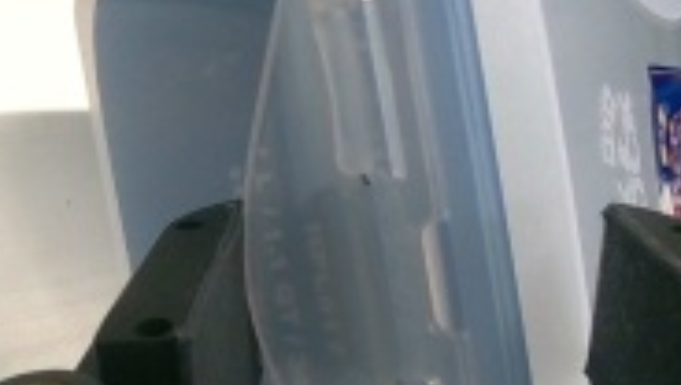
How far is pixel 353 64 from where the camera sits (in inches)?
4.18

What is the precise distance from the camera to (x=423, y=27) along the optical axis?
0.338 ft

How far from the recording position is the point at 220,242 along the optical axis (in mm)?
100

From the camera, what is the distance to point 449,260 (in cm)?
10.4

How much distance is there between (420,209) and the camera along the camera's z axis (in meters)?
0.104

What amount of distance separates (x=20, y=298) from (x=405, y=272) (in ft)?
0.936

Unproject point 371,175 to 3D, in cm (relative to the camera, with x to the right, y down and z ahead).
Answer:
(0.4, -0.2, 10.6)

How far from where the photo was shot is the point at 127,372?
7.7 centimetres

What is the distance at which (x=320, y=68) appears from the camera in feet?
0.359

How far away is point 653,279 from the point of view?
9.1cm

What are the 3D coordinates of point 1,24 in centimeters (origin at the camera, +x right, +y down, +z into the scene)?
(-16.0, -7.8, 39.7)

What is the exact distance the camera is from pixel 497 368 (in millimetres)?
104

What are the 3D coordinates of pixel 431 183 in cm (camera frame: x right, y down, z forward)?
(1.2, -0.1, 10.3)
